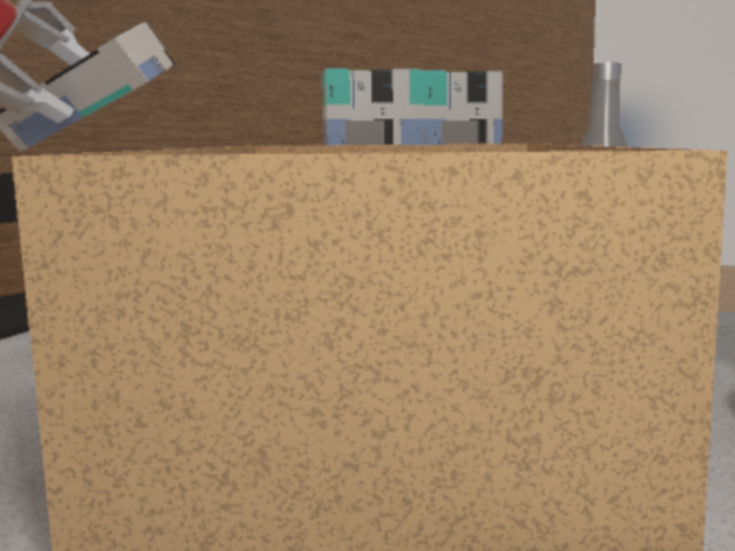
Query: Work out whether the box at pixel (90, 84) or the point at (203, 449) is the more distant one.
Result: The box at pixel (90, 84).
Query: How far away from the viewer does the point at (437, 295) sit?
Result: It's roughly 10.5 inches from the lens.
Query: Give an estimate of the distance between the point at (153, 277) and the box at pixel (90, 84).
Result: Around 14.9 inches.
Query: For this image, determine the depth of the point at (80, 492).
Result: About 11.7 inches from the camera.
